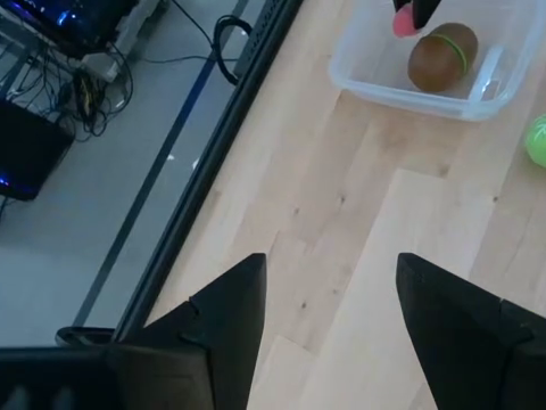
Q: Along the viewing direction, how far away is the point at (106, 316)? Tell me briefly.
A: Looks like 1.64 meters.
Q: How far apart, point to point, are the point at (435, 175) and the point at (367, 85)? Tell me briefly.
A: Estimated: 0.10 meters.
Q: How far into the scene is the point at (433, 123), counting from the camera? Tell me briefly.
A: I'd estimate 0.35 meters.
